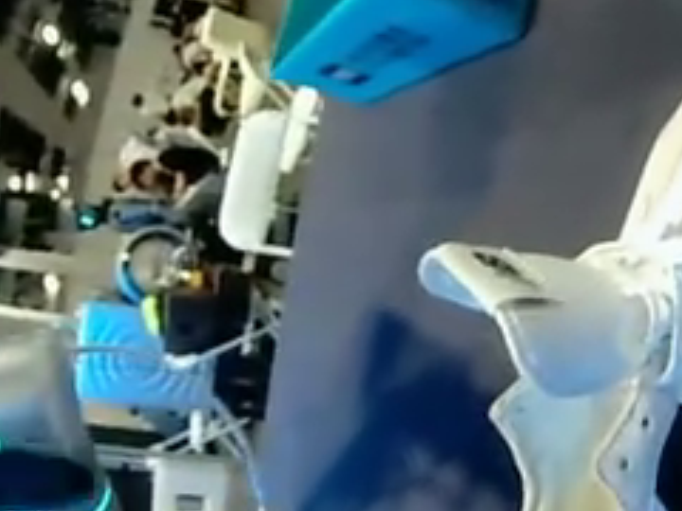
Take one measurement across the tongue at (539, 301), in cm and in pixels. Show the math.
Physical size ≈ 6.7 cm
Edge pixels: (478, 247), (627, 378)
Size in the image = √((627 − 478)² + (378 − 247)²) = 198 px
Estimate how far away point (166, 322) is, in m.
2.616
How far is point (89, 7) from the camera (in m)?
5.828
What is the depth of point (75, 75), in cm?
601.7
